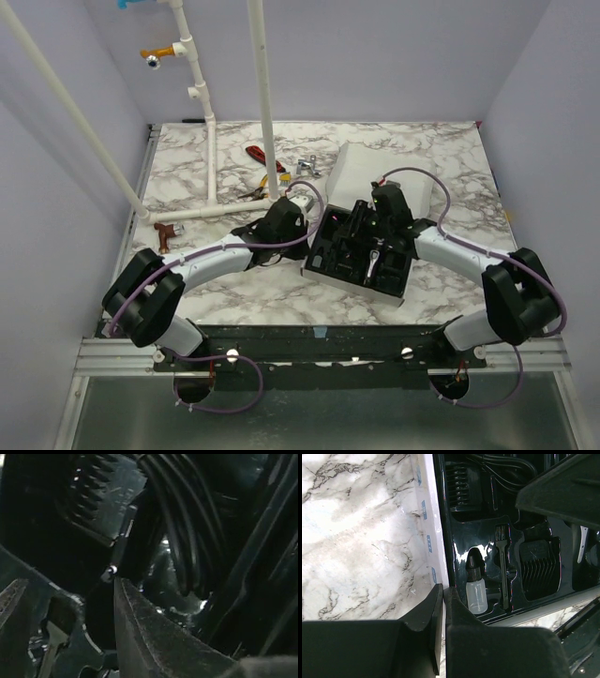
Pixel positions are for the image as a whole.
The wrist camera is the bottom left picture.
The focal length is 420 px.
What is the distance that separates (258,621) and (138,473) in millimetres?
70

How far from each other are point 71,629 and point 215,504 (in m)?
0.080

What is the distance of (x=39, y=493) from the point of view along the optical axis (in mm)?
175

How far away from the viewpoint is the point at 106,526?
177mm

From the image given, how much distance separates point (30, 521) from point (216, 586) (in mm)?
86

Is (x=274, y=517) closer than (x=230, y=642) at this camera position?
Yes

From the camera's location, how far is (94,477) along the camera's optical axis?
6.80 inches

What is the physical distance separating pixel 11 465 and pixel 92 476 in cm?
3.4

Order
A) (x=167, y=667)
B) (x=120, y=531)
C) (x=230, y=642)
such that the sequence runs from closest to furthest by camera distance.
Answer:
(x=167, y=667), (x=230, y=642), (x=120, y=531)

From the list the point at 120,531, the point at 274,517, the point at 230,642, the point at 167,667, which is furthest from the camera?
the point at 120,531

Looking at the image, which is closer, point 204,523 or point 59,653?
point 204,523

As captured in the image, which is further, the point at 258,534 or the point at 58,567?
the point at 58,567

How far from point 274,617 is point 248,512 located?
33 mm

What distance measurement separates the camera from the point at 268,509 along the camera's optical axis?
0.123 m

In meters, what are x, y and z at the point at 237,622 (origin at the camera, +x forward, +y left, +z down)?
(0.142, -0.028, 0.018)

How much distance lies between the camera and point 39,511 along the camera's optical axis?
17.9 centimetres

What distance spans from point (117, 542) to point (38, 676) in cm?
7.8

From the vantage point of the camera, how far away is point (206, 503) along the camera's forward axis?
0.141m

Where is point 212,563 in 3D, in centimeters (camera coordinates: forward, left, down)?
(14.3, -2.0, -0.1)

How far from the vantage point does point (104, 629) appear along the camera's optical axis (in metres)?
0.173

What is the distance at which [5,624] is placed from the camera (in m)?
0.096

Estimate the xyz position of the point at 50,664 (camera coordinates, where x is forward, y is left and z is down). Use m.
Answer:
(0.189, 0.045, 0.045)

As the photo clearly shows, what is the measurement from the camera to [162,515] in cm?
16.2
